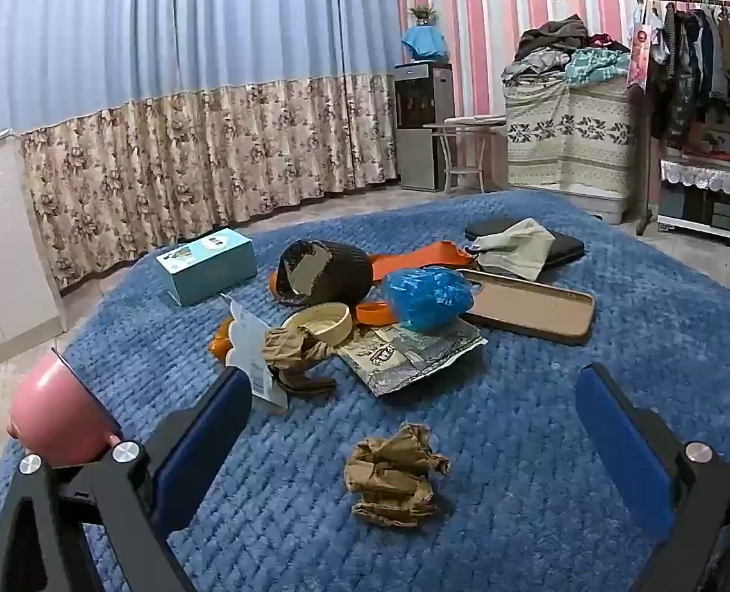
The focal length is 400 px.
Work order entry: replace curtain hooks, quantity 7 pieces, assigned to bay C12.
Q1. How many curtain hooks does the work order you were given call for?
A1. The work order calls for 7 pieces.

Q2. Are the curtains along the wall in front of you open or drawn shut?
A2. Drawn shut

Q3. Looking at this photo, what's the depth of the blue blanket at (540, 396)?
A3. about 24.6 centimetres

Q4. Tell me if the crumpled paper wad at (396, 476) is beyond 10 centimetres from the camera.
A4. yes

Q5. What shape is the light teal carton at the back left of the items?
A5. A rectangular box

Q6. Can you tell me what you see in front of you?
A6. Between my two gripper fingers is a textured blue cover scattered with crumpled brown paper, a blue plastic bundle, a tan phone case, a pink bowl-like container and other small items, with curtains and hanging clothes behind.

